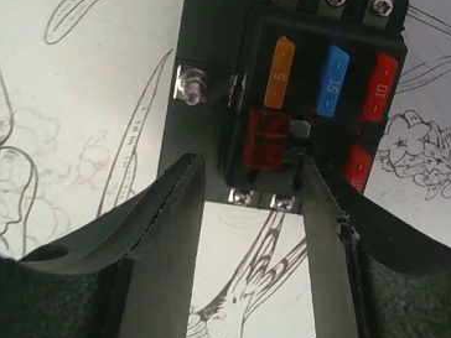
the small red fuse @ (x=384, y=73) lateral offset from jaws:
4.2 centimeters to the right.
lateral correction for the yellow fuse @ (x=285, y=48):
Right.
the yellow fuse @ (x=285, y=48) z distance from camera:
13.7 centimeters.
